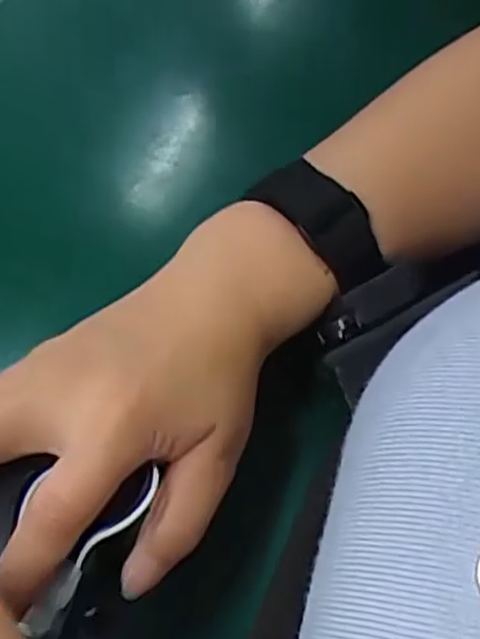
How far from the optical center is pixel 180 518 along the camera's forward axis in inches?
9.14

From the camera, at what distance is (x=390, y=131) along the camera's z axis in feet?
0.97

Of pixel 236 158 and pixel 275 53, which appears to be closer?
pixel 275 53

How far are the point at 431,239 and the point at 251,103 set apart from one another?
601 mm

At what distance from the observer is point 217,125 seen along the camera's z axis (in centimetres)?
90.8

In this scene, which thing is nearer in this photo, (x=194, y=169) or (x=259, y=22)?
(x=259, y=22)

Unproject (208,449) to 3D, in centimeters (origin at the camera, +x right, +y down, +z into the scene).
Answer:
(-1.1, 4.4, 23.8)

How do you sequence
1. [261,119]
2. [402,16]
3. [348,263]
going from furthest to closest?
1. [261,119]
2. [402,16]
3. [348,263]

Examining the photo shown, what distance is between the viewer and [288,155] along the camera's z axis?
3.202 feet

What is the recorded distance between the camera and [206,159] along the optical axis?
967 mm

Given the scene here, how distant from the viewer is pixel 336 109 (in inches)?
35.56

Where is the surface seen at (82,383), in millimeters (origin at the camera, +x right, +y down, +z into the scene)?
(-53, 22, 233)

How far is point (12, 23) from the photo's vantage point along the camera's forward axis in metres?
0.73

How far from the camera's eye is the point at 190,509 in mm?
233

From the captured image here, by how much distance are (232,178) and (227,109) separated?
5.25 inches

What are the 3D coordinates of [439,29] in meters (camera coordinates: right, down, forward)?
(0.199, -0.292, 0.732)

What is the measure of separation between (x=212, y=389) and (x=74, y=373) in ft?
0.16

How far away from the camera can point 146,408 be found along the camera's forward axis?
22.6 cm

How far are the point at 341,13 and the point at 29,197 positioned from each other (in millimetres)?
493

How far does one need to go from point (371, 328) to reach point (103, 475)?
0.11 meters

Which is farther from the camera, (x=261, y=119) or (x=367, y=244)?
(x=261, y=119)

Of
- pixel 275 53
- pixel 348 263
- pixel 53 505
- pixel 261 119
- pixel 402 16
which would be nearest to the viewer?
pixel 53 505

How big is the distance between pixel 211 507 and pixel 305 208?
11.7 cm
